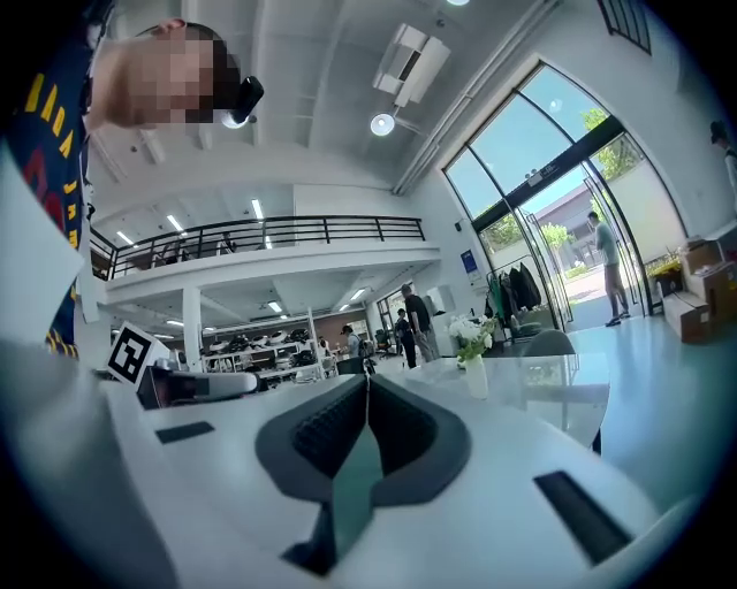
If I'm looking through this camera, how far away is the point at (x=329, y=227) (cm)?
I'd estimate 318.8 cm.
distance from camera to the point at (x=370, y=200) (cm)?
Looks like 376.6 cm.
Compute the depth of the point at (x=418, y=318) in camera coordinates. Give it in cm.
That's 266.6 cm.
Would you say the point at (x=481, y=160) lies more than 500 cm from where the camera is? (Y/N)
N.
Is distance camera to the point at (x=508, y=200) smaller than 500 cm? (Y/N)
Y.
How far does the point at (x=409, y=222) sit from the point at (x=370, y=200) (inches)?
Looks like 41.7 in.
